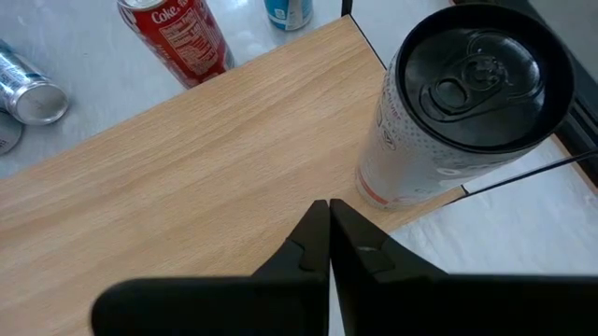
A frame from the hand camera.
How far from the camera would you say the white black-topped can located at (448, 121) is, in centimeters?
It's 10.4 cm away.
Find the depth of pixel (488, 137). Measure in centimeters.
Approximately 10.1 cm.
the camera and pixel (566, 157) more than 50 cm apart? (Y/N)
N
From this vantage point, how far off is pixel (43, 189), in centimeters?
Close to 27.5 cm.
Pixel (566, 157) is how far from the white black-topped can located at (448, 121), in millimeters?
Somewhere around 266 mm.
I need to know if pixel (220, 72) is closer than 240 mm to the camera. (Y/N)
N
